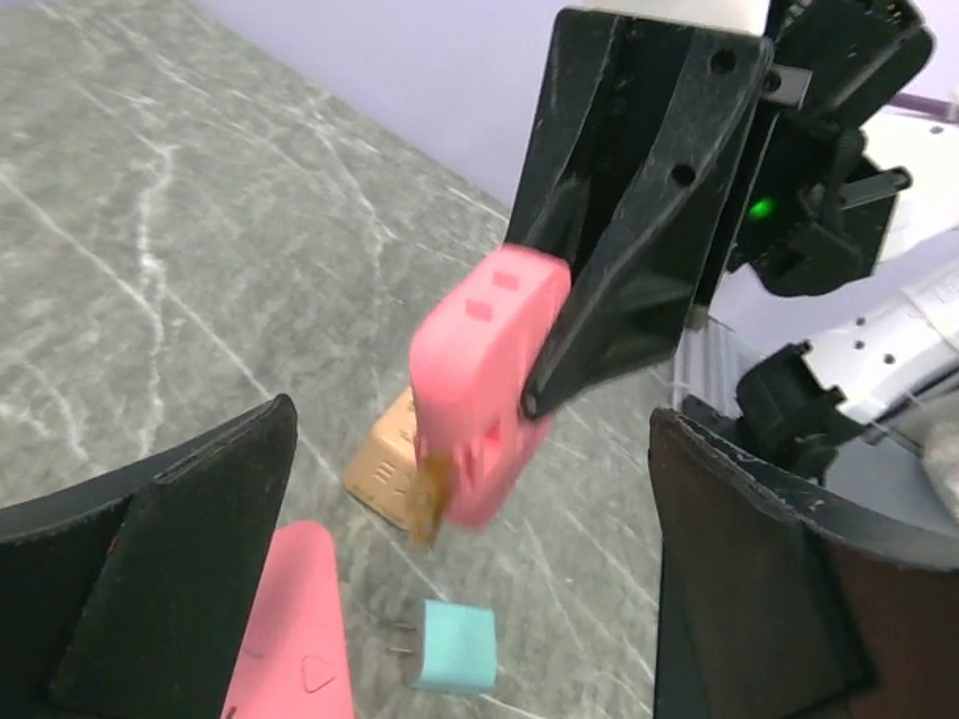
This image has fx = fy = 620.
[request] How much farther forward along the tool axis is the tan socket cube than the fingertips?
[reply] 3.6 in
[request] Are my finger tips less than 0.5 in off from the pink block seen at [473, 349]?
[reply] no
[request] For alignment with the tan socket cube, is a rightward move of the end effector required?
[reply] no
